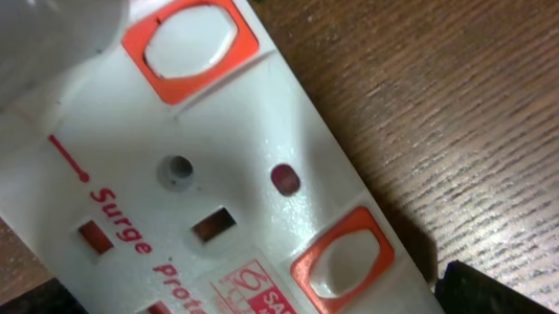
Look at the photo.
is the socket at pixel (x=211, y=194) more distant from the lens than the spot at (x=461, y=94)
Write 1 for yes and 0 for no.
0
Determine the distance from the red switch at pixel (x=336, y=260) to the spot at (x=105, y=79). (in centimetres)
Approximately 5.8 cm.
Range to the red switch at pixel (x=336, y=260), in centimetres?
7.3 cm, roughly.
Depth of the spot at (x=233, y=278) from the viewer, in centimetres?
It's roughly 7.1 cm from the lens.
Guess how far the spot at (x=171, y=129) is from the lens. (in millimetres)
I'd say 63 mm.
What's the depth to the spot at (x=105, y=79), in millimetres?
Around 61 mm.
